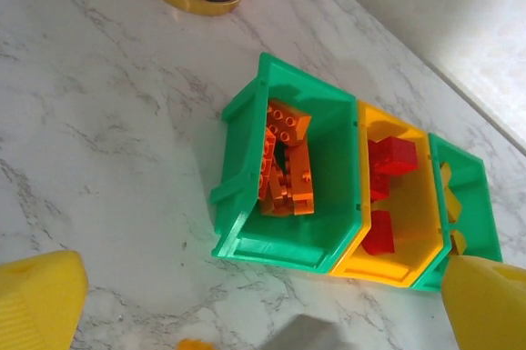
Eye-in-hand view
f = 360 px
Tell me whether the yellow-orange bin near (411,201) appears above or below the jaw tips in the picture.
above
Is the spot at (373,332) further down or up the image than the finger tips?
down
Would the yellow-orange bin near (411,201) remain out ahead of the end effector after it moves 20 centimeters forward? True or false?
true
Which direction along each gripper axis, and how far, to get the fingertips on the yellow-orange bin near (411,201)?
right 17.3 centimeters, down 17.5 centimeters, forward 27.0 centimeters
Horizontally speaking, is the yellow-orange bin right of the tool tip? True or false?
true
